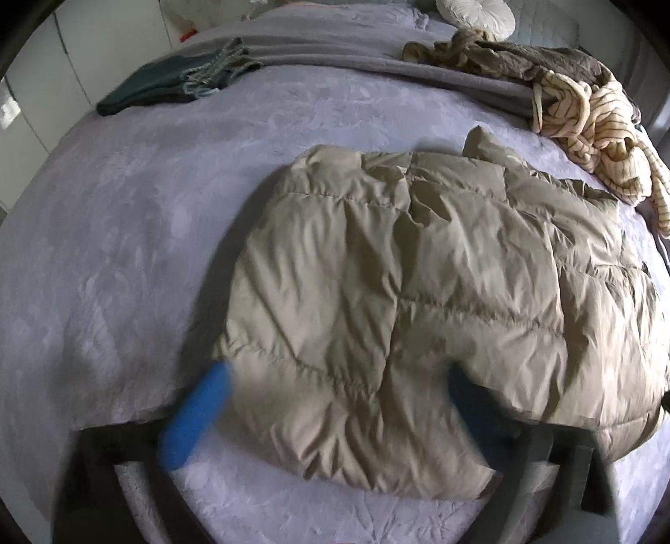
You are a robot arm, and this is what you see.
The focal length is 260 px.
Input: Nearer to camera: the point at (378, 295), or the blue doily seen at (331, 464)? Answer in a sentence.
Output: This image doesn't seem to have a blue doily in it.
Input: depth from camera for the lavender bed cover seen at (119, 250)
Answer in a sentence.
Output: It's roughly 19.6 cm from the lens.
